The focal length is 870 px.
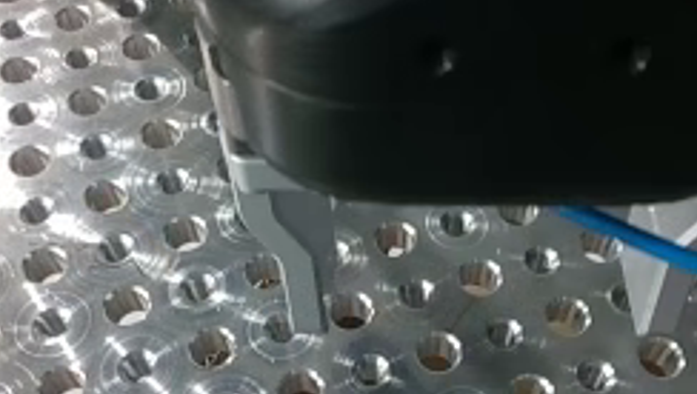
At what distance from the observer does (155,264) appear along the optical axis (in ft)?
0.606

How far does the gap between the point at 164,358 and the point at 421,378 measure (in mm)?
51

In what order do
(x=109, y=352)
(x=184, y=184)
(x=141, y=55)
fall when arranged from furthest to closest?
(x=141, y=55), (x=184, y=184), (x=109, y=352)

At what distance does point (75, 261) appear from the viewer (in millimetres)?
185

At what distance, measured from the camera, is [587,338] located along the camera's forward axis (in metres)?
0.171

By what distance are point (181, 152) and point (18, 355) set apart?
5.6 cm

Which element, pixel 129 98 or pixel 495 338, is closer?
pixel 495 338

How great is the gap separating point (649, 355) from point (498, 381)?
0.033 m

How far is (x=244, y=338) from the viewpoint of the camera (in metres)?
0.174

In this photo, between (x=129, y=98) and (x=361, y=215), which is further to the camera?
(x=129, y=98)

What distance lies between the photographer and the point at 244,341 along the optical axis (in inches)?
6.83

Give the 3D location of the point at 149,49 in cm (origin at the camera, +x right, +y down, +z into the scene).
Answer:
(-4.8, -3.6, 22.2)

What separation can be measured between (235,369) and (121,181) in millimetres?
54

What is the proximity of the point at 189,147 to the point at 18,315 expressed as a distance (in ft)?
0.170

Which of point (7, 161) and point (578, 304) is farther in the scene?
point (7, 161)

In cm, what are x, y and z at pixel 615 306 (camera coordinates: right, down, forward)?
(5.5, 2.3, 17.5)

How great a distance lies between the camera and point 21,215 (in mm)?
193

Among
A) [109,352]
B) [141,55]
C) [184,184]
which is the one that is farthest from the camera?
[141,55]

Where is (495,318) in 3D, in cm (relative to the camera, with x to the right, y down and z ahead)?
(3.0, 2.5, 17.4)

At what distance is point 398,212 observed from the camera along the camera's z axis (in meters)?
0.190

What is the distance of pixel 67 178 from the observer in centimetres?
19.8

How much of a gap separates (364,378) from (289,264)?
3.2cm

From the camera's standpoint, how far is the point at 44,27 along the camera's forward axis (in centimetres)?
22.6
